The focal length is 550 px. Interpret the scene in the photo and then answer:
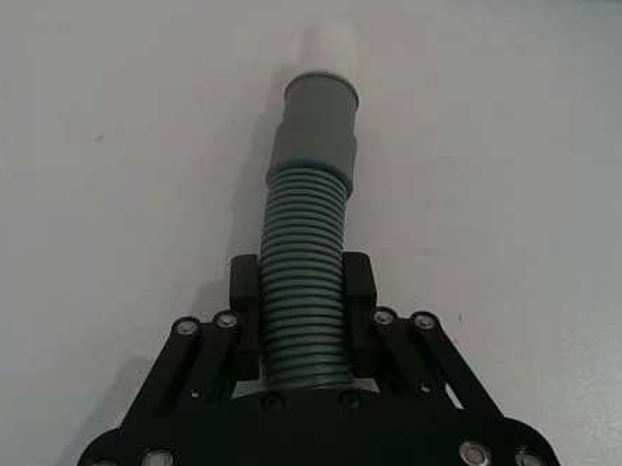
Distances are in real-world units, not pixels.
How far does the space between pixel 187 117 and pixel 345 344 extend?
0.094 metres

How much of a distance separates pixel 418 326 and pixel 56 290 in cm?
9.6

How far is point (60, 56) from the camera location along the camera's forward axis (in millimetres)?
194

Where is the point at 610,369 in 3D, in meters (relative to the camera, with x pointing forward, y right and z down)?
(0.143, 0.076, 0.034)

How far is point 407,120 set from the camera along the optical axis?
0.589 feet

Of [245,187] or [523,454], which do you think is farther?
[245,187]

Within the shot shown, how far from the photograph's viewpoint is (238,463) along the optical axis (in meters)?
0.093

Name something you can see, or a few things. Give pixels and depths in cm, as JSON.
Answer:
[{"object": "smooth grey cuff", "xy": [316, 135], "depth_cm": 15.8}, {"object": "dark grey corrugated hose", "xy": [304, 241], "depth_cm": 14.8}]

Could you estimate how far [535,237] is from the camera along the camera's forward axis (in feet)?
0.530

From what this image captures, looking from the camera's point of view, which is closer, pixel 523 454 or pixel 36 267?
pixel 523 454

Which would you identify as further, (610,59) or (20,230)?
(610,59)

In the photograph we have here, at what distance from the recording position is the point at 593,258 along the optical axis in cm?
16.1

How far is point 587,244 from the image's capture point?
0.164 meters

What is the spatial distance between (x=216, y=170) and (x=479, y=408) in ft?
0.340

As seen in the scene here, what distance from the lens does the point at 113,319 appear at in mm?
144

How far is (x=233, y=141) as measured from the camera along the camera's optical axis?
0.180 meters

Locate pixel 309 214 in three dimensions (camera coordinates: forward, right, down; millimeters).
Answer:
(150, -1, -5)

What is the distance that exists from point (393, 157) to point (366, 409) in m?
0.087
